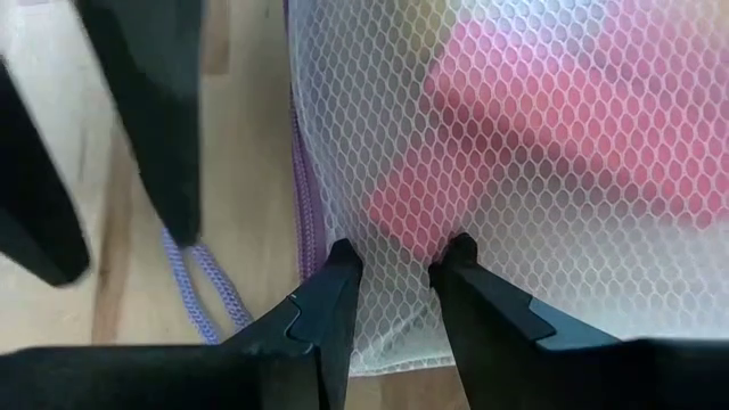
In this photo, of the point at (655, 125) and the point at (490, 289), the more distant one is the point at (655, 125).
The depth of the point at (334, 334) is 69 millimetres.
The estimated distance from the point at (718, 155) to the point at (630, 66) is 33 millimetres.
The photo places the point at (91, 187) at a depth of 117 millimetres.
